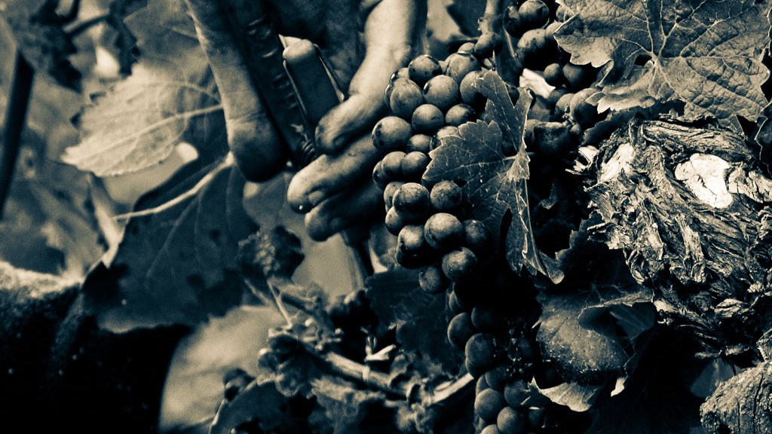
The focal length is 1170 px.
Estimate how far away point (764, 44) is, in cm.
43.2
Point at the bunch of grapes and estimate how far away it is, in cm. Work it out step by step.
Position in the image: (409, 156)
Opposite edges: (430, 56), (430, 292)
Apparent size = 292 - 56 = 236 px
True size ≈ 9.5 cm
Distance from the camera = focal length * true size / apparent size = 1170 * 9.5 / 236 = 47.1 cm
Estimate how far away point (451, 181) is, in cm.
46.0
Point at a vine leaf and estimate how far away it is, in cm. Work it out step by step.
Position in the image: (494, 174)
Opposite edges: (479, 81), (521, 268)
Apparent size = sqrt((521 - 479)^2 + (268 - 81)^2) = 192 px
True size ≈ 7.6 cm
Distance from the camera = focal length * true size / apparent size = 1170 * 7.6 / 192 = 46.3 cm
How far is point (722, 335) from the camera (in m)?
0.404
